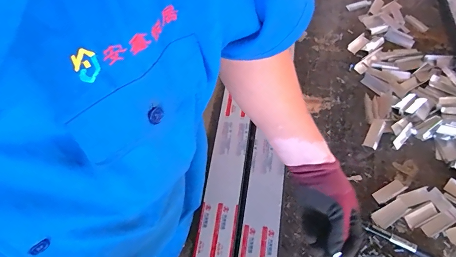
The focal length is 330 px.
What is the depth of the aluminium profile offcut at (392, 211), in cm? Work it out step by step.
Endpoints: (375, 224), (403, 202)
Physical span ≈ 7.3 cm
Apparent span = sqrt((403 - 375)^2 + (224 - 202)^2) = 36 px
Distance = focal length * physical span / apparent span = 330 * 7.3 / 36 = 66.9 cm
